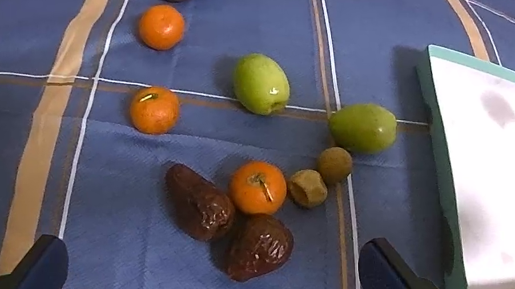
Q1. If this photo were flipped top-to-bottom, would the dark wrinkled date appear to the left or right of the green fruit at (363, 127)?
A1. left

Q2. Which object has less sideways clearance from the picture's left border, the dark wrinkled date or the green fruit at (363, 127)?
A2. the dark wrinkled date

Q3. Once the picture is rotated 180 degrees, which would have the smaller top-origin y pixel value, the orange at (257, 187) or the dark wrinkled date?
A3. the dark wrinkled date

